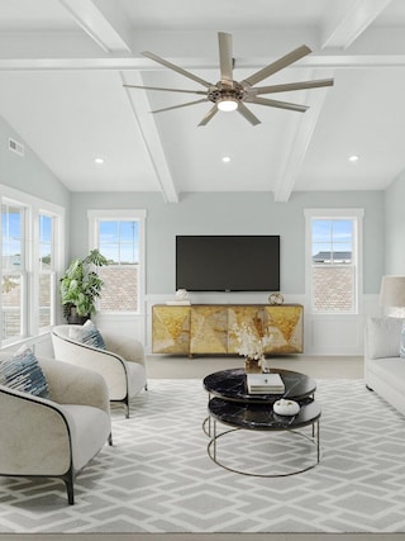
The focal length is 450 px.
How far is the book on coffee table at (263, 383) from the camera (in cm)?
341.4
